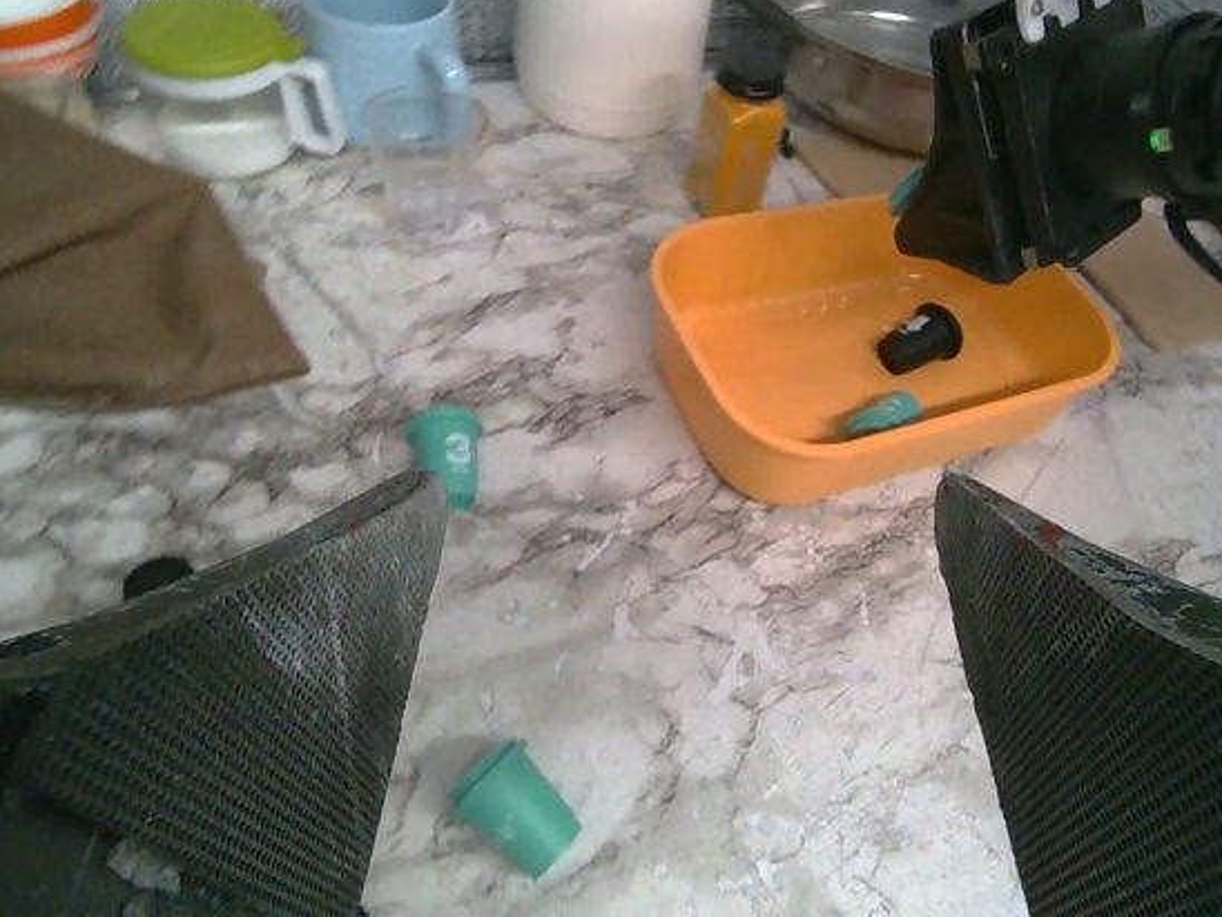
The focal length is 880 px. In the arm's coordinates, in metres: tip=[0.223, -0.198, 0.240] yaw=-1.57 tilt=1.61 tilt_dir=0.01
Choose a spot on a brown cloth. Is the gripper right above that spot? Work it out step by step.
Brown cloth: pixel (123, 297)
Going straight down, the gripper lands at: (571, 835)
Error right in the image: about -0.245 m
Error up in the image: about 0.233 m
Image right, in the arm's axes = (cos(yaw), sin(yaw)) = (cos(-1.57), sin(-1.57)) = (0.001, -1.000)
Image up, in the arm's axes = (-sin(yaw), cos(yaw)) = (1.000, 0.001)
Move = error right * image right + error up * image up = -0.245 * (0.001, -1.000) + 0.233 * (1.000, 0.001) = (0.233, 0.245) m
New position = tip + move = (0.223, -0.198) + (0.233, 0.245) = (0.456, 0.047) m
Length of the move = sqrt(0.233^2 + 0.245^2) = 0.338 m
Lined up (within 0.02 m)? 0.338 >= 0.02, so no
